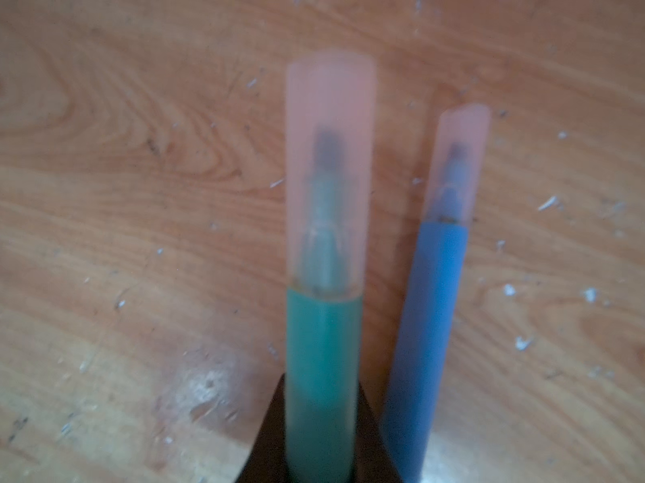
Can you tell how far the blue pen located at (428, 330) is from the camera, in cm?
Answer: Roughly 9.0 cm from the viewpoint.
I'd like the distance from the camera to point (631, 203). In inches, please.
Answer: Point (631, 203) sits about 3.9 in away.
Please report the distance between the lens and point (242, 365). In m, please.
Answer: Maybe 0.102 m.
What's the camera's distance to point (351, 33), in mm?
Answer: I'd say 99 mm.
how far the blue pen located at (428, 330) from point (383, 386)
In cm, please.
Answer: Close to 2.7 cm.
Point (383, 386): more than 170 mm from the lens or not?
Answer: No.
